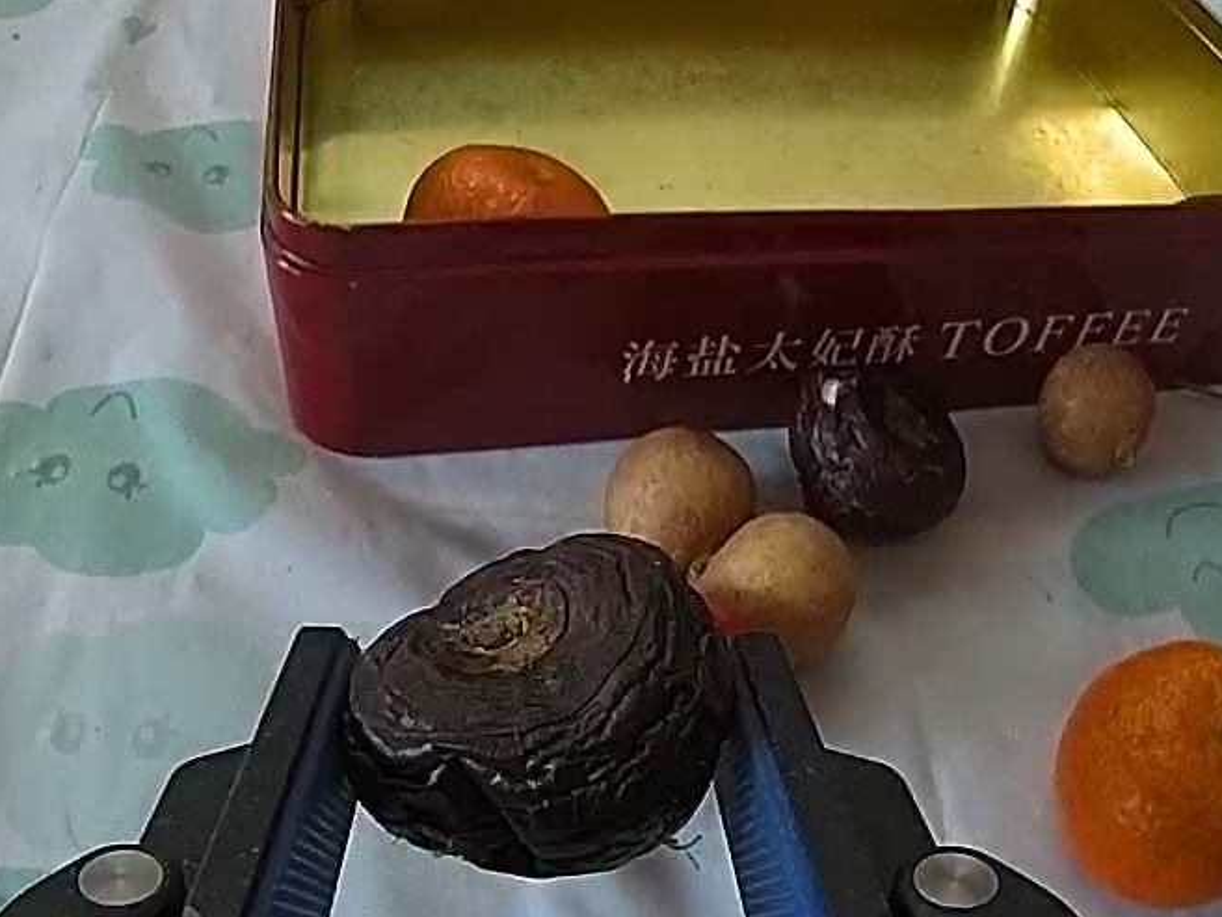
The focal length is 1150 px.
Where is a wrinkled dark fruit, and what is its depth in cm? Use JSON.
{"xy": [538, 715], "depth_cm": 10.0}
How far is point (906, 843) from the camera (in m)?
0.08
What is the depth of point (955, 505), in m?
0.19
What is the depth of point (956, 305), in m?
0.20
